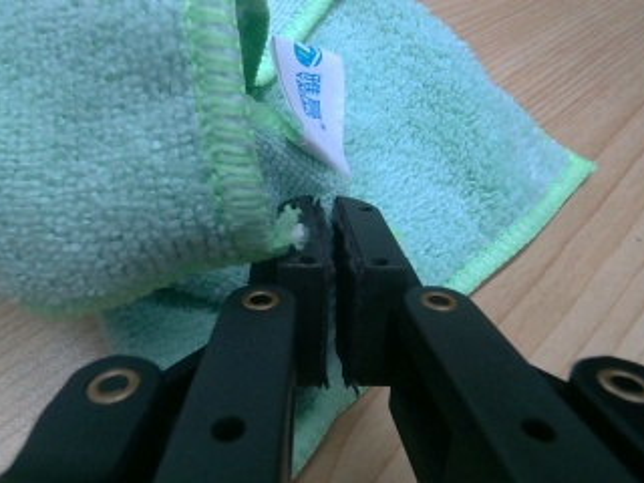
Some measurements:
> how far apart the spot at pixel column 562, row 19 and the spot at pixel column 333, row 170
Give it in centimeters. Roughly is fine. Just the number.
13
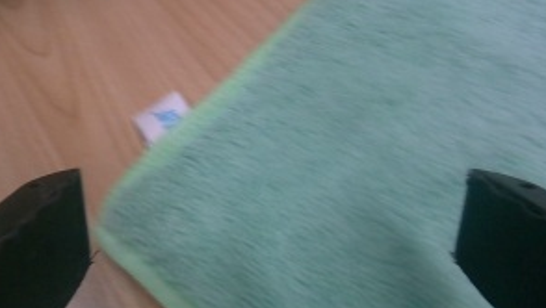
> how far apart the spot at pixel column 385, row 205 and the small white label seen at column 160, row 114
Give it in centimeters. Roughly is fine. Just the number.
9
